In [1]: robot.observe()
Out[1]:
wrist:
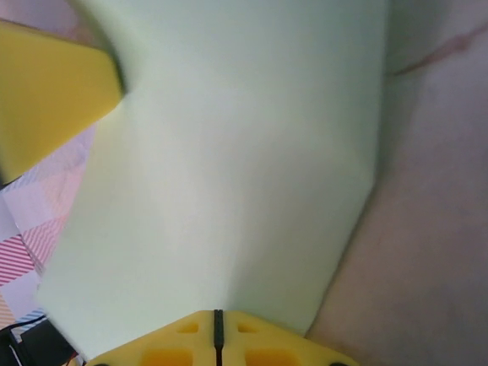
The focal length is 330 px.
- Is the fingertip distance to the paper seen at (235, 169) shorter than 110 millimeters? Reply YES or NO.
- YES
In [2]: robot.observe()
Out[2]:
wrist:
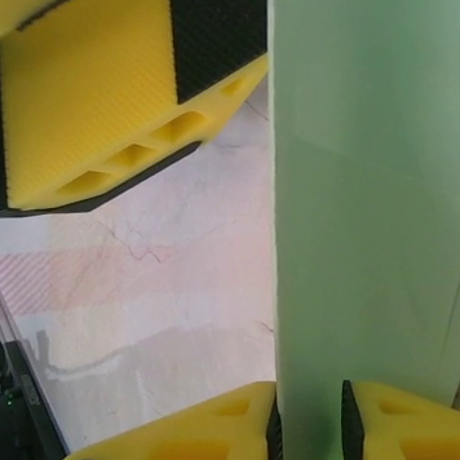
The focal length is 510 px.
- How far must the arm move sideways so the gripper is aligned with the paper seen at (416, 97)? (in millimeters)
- 15 millimeters right
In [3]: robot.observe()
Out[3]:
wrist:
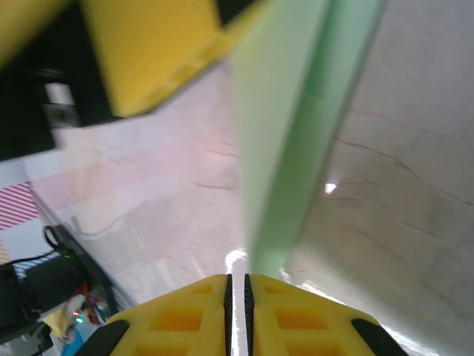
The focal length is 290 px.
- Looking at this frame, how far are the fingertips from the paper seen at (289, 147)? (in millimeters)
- 48 millimeters
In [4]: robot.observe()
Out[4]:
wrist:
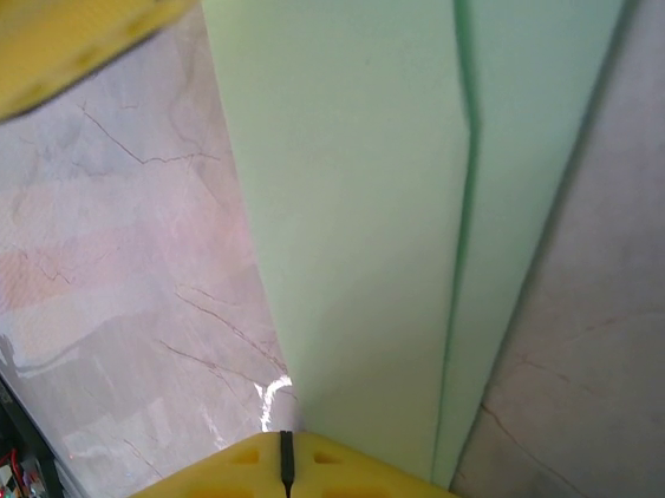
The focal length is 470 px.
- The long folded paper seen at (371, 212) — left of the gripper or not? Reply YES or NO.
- NO
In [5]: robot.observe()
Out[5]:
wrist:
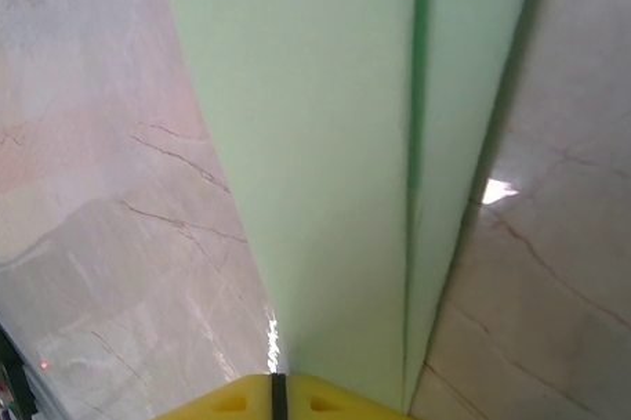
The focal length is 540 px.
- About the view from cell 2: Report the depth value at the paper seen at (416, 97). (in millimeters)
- 78 millimeters
